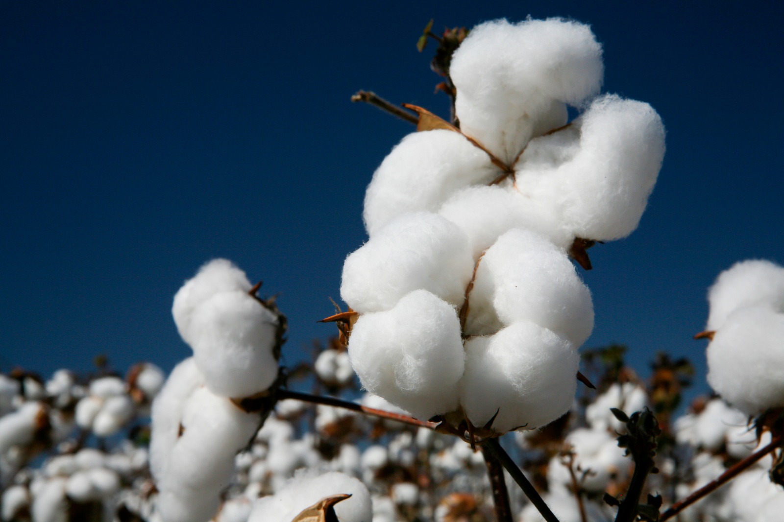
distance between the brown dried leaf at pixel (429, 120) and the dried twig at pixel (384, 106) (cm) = 4
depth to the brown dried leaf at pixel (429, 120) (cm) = 17
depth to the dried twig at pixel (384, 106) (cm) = 21
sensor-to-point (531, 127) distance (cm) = 17
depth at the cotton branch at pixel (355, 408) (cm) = 21
